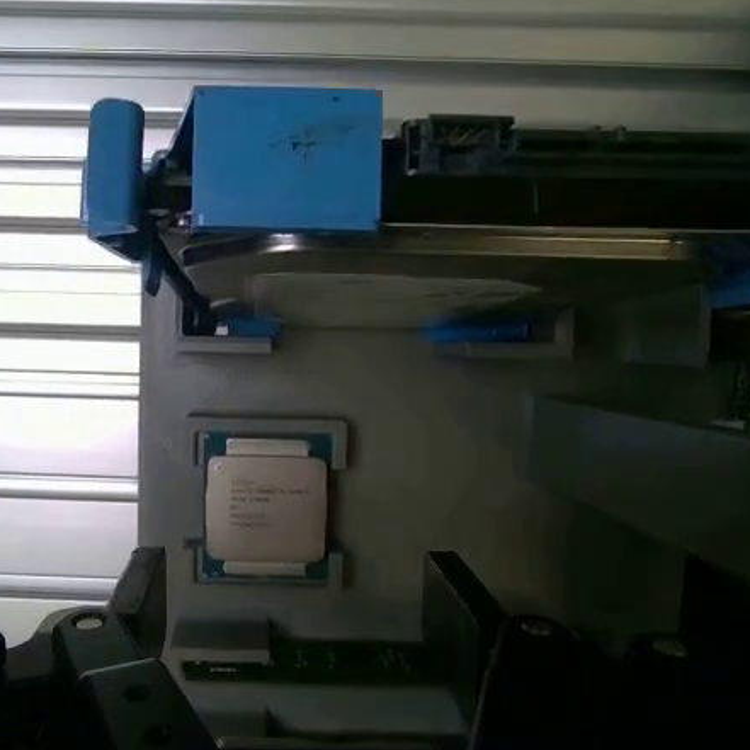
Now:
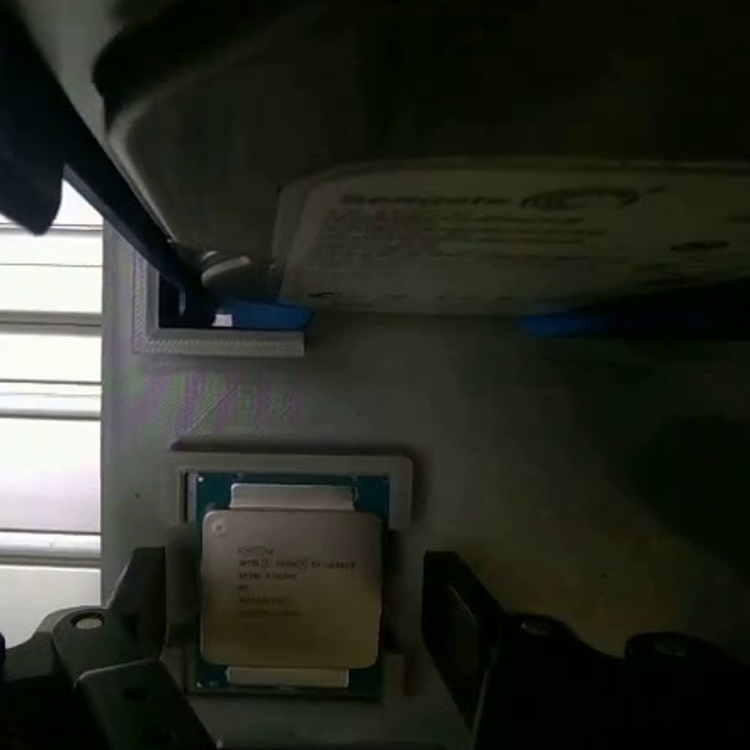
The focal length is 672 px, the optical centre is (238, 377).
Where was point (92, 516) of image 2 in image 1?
[132, 464]
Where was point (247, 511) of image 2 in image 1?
[237, 456]
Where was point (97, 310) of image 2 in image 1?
[137, 324]
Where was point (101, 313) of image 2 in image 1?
[140, 326]
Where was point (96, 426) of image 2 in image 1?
[135, 403]
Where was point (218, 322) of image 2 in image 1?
[218, 331]
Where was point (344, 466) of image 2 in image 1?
[301, 427]
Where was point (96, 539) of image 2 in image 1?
[134, 481]
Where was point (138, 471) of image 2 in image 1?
[164, 433]
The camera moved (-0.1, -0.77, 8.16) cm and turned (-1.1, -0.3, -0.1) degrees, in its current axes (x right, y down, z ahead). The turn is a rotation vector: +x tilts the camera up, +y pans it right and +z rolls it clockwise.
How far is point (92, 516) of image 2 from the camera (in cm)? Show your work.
Same point in image 1: (132, 464)
Lens distortion: small
Corrected for the turn = (132, 464) rotated by (1.1, 0.3, 0.1) degrees = (136, 451)
Shift in y = 451 - 516 = -65 px
Pixels from centre = 451 - 377 = 74 px
Depth = (focal length * move down - pixels from centre * move ahead) / shift = (672 * (-0.77) - 74 * 8.16) / (-65) = (-517.44 - 603.84) / (-65) = -1121.28 / (-65) = 17.3 cm
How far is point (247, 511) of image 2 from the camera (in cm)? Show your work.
Same point in image 1: (237, 456)
Lens distortion: small
Corrected for the turn = (237, 456) rotated by (1.1, 0.3, 0.1) degrees = (240, 443)
Shift in y = 443 - 511 = -68 px
Pixels from centre = 443 - 377 = 66 px
Depth = (focal length * move down - pixels from centre * move ahead) / shift = (672 * (-0.77) - 66 * 8.16) / (-68) = (-517.44 - 538.56) / (-68) = -1056 / (-68) = 15.5 cm
